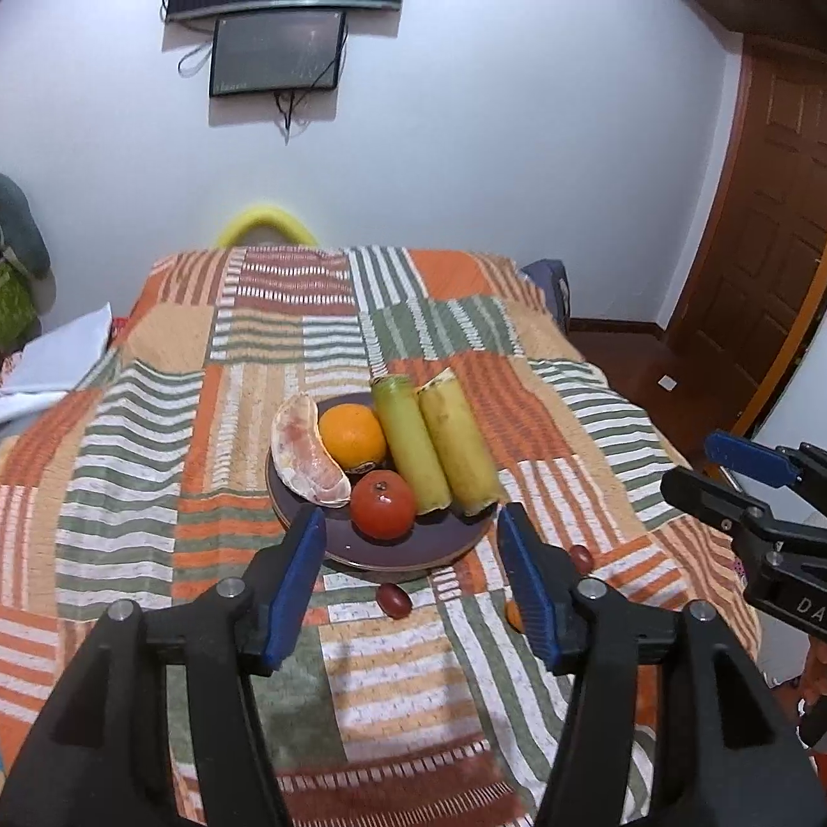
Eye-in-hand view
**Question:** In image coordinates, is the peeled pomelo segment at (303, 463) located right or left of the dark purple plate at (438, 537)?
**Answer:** Left.

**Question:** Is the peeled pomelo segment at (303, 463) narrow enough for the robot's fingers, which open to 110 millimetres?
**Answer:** Yes.

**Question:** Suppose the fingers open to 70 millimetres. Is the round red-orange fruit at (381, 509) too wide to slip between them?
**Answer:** No.

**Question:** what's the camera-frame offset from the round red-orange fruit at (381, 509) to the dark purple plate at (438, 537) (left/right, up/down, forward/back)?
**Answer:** Right 41 millimetres, down 29 millimetres, forward 26 millimetres.

